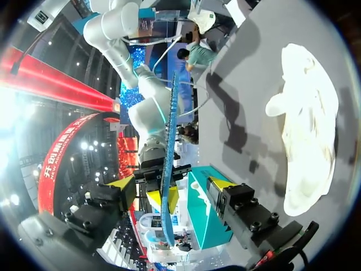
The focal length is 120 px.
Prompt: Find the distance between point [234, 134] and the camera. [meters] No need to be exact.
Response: That's 0.43 m.

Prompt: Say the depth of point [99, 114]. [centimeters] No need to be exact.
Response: About 488 cm.

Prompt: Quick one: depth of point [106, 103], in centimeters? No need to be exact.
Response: The depth is 494 cm.

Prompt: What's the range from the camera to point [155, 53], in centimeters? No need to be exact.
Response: 227 cm or so.

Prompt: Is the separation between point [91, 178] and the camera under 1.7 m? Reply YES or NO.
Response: NO

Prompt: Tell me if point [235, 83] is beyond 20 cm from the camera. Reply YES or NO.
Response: YES

